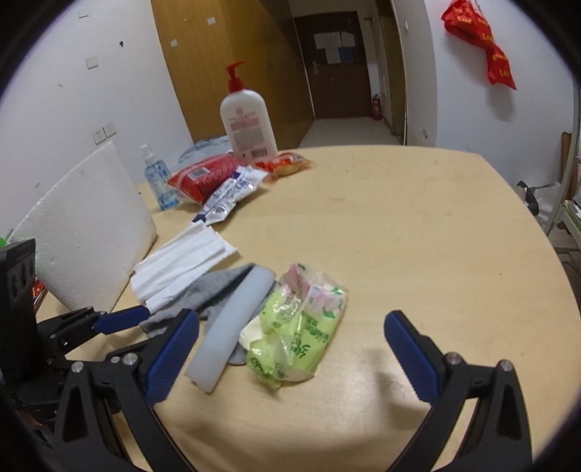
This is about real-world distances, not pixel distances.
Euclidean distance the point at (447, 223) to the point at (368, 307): 0.143 metres
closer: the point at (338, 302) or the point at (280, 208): The point at (338, 302)
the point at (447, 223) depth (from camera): 0.202 metres
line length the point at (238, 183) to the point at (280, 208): 0.077 metres
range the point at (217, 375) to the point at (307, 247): 0.143 metres
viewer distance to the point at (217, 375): 0.132 metres
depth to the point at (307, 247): 0.220 metres
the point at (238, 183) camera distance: 0.302 metres
